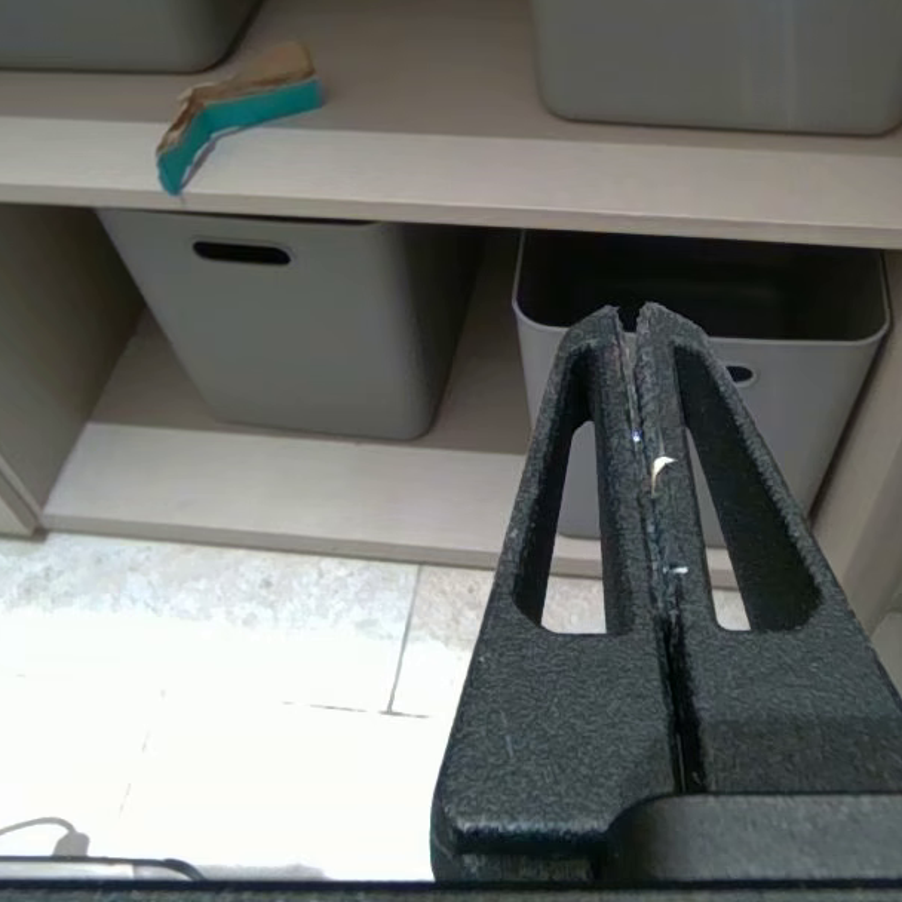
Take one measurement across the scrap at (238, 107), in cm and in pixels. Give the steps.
Actual size: about 11.4 cm
Edges: (156, 159), (312, 62)
Size in the image = sqrt((312 - 156)^2 + (159 - 62)^2) = 184 px
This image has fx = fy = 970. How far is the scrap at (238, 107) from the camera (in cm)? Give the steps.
Depth = focal length * actual size / size in the image = 970 * 11.4 / 184 = 60.1 cm
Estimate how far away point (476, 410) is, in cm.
97.3
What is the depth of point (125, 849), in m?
0.771
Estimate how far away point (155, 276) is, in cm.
79.4
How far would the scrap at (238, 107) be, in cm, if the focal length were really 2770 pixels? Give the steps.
Depth = focal length * actual size / size in the image = 2770 * 11.4 / 184 = 171.6 cm
